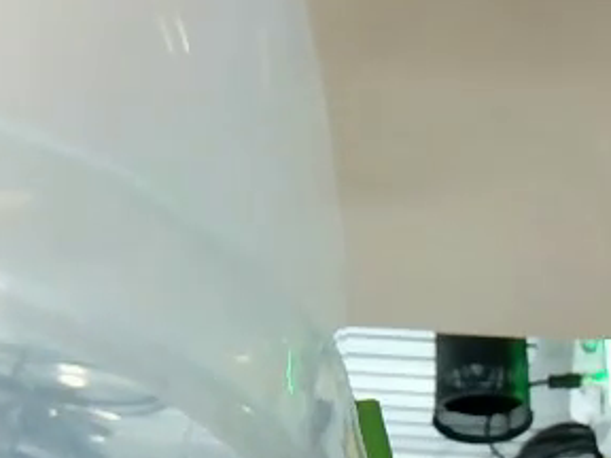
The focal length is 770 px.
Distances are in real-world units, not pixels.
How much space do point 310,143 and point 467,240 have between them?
9.9 cm

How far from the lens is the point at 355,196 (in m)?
0.355

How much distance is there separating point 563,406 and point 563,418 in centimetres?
4.2

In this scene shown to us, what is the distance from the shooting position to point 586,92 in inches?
11.74

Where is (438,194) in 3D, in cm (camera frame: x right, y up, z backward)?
(6.0, 1.6, -34.9)

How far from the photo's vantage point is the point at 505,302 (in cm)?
40.0

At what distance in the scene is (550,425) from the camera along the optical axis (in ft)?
2.407

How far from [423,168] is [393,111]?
3.5 cm

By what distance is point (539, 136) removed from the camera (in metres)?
0.319

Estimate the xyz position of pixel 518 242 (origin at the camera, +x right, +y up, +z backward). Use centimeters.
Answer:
(10.4, -0.6, -36.6)

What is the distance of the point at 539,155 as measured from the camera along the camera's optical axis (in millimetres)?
326

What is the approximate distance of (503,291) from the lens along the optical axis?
1.295 ft

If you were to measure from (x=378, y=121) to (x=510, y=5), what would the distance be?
77 millimetres

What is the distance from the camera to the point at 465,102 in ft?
1.018

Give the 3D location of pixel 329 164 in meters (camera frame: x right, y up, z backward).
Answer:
(0.011, 0.029, -0.339)

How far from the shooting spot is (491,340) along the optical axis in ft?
1.962
